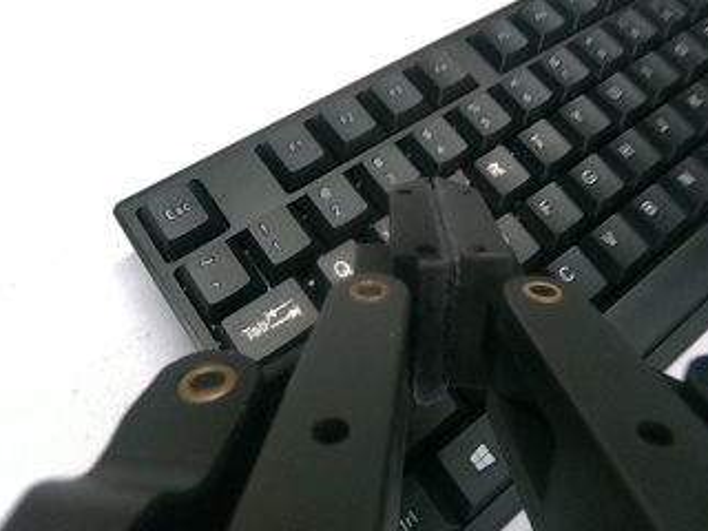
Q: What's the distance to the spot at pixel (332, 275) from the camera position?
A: That's 12.8 cm.
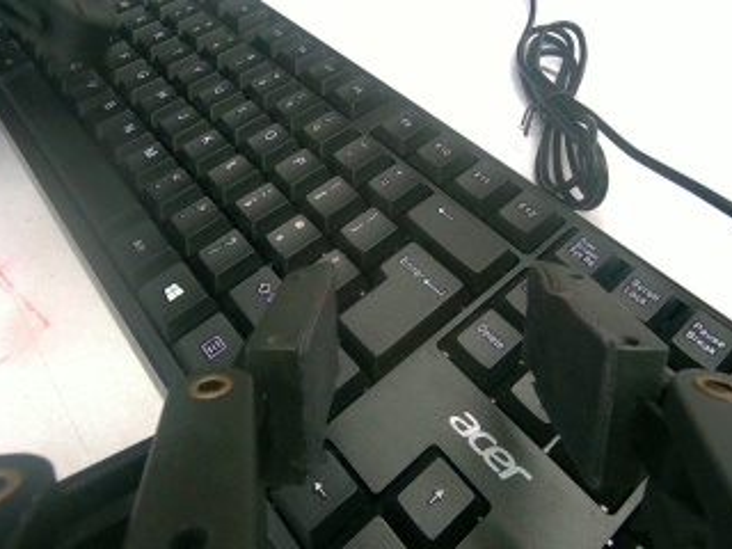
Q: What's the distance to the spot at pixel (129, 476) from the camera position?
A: That's 6.5 cm.
